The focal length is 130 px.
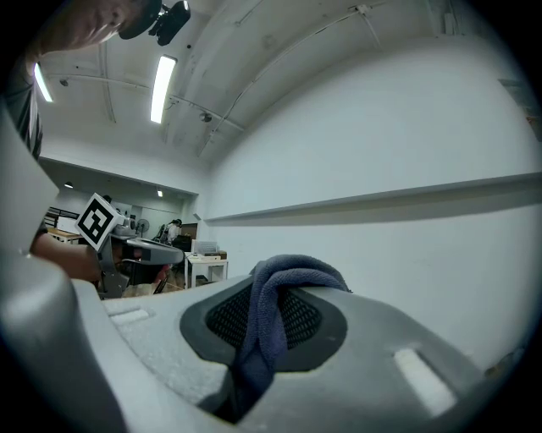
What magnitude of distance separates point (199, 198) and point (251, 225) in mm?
1955

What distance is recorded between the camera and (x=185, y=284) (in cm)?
201.0

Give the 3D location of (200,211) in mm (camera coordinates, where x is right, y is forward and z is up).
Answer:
(-1633, 2827, 34)

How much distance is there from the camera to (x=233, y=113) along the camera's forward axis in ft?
5.768

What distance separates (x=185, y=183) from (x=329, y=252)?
3.144m

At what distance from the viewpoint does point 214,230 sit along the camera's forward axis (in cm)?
253.2

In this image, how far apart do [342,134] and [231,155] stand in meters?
1.962

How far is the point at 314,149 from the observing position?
3.196 ft

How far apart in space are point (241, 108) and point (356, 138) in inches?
70.77

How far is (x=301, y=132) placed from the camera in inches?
43.44

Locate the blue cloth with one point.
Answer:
[264, 326]

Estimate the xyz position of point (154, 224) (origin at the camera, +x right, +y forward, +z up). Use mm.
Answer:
(-4779, 4286, -472)

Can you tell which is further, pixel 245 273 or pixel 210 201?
pixel 210 201

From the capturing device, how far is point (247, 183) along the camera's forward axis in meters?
1.619

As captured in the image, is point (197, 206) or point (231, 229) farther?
point (197, 206)

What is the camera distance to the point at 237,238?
72.92 inches

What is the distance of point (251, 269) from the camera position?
1515mm

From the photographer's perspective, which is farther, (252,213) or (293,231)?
(252,213)
